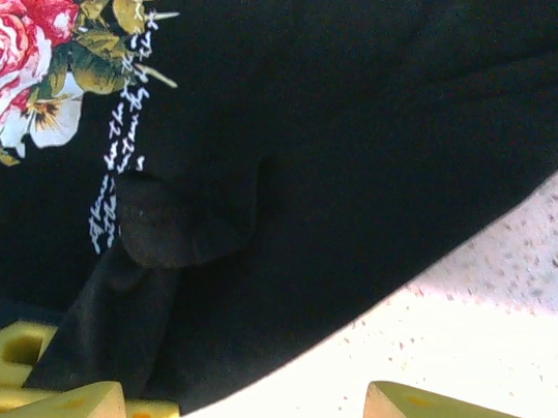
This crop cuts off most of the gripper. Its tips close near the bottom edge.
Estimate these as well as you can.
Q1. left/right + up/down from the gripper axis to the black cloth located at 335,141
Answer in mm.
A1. Right by 41 mm; up by 37 mm

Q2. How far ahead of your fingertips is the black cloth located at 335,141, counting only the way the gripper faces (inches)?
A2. Around 4.4 in

